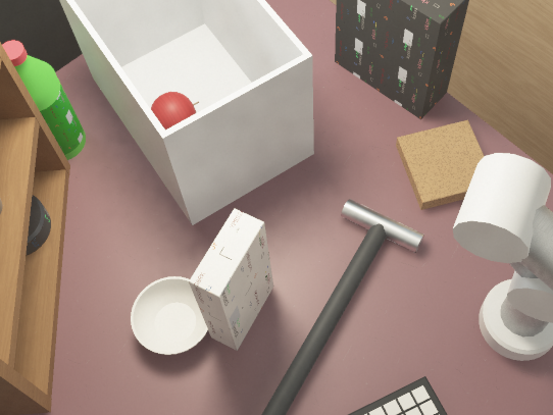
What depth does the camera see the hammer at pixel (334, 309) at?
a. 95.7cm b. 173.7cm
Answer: a.
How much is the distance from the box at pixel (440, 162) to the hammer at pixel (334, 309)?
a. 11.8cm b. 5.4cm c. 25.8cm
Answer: c.
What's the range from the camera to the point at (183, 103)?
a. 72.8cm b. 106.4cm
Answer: b.
